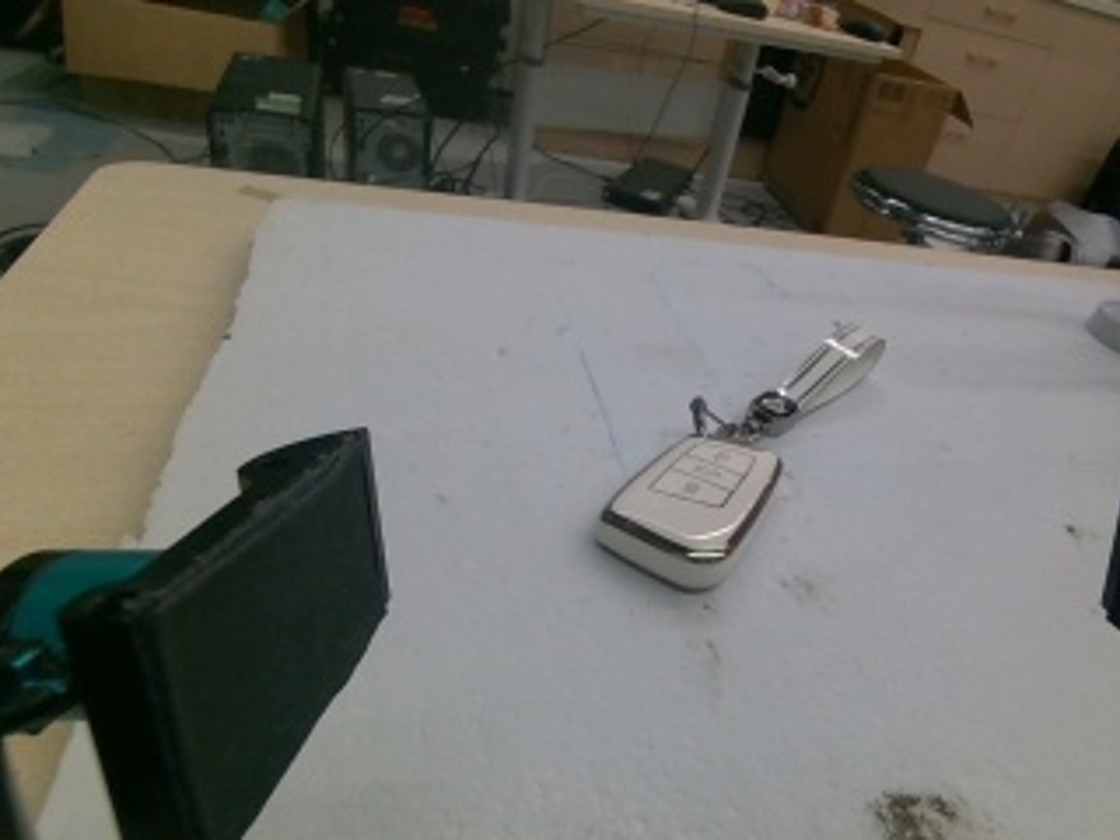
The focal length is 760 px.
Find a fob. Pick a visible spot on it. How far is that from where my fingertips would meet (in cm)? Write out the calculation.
Where the fingertips would meet: pixel (733, 470), depth ≈ 11.4 cm
Fob: pixel (677, 523), depth ≈ 22.0 cm
Forward = object depth - fingertip depth = 22.0 - 11.4 = 10.6 cm
Right of the fingertips ≈ -0.7 cm
Down from the fingertips ≈ 2.2 cm
Total distance = √(forward² + right² + down²) = √(10.6² + (-0.7)² + 2.2²) = 10.8 cm
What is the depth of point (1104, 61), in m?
2.74
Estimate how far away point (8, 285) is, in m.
0.30
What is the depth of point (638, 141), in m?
2.59
